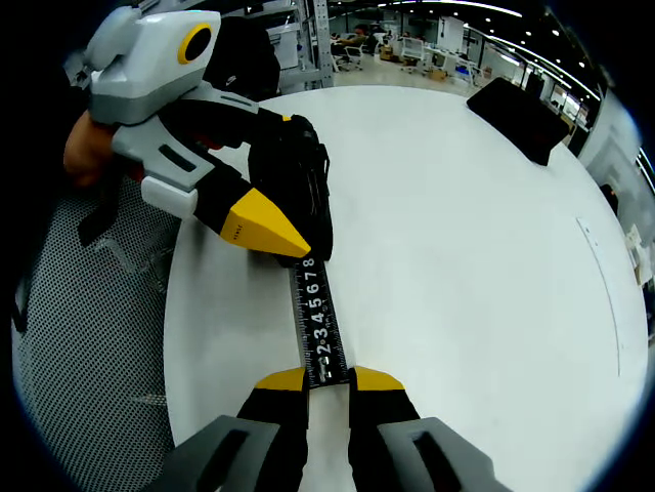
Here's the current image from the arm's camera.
What's the range from the camera to point (208, 320)?
Options: 26.6cm | 14.3cm
-> 14.3cm
What's the range from the camera to point (289, 250)?
Options: 11.9cm | 40.7cm | 22.0cm | 75.3cm
-> 11.9cm
What's the range from the camera to point (239, 291)?
Options: 26.5cm | 9.0cm | 45.6cm | 15.4cm
-> 15.4cm
What's the range from the camera to point (168, 314)?
Options: 26.7cm | 48.4cm | 14.8cm
-> 14.8cm
What's the range from the camera to point (248, 296)?
Options: 25.8cm | 15.2cm | 43.9cm
-> 15.2cm
What's the range from the camera to point (353, 94)?
Options: 109.0cm | 61.7cm | 34.9cm
-> 34.9cm
please estimate depth for point (286, 360)
Options: 9.1cm | 4.6cm | 6.5cm | 12.8cm
-> 12.8cm
